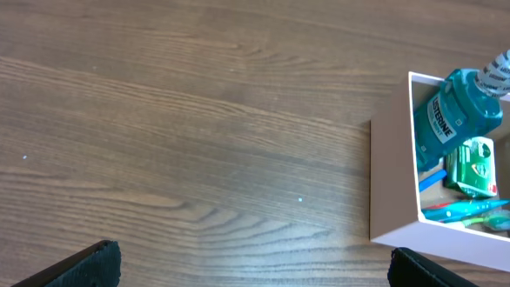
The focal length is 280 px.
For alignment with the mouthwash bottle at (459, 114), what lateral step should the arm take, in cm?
Right by 21.1 cm
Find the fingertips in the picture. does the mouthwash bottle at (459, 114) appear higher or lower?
Higher
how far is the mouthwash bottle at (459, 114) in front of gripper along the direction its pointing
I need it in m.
Around 0.205 m
